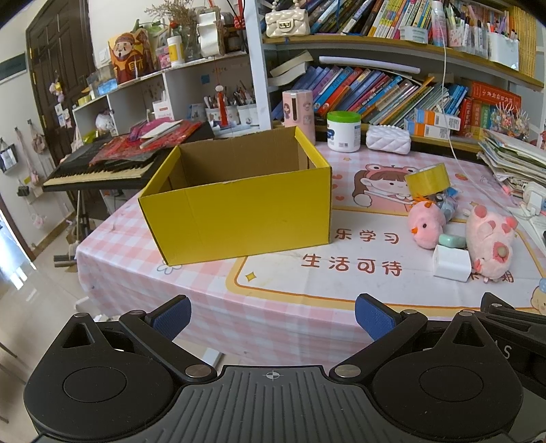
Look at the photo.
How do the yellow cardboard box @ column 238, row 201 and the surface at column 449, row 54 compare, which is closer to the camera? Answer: The yellow cardboard box @ column 238, row 201.
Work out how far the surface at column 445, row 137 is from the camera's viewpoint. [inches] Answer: Around 23.5 in.
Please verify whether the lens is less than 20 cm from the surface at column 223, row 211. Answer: No.
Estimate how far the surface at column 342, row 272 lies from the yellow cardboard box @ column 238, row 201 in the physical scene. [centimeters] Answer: Around 15.5 cm.
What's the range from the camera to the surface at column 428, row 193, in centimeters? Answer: Around 37.8 cm.
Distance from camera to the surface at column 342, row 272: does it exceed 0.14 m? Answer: Yes.
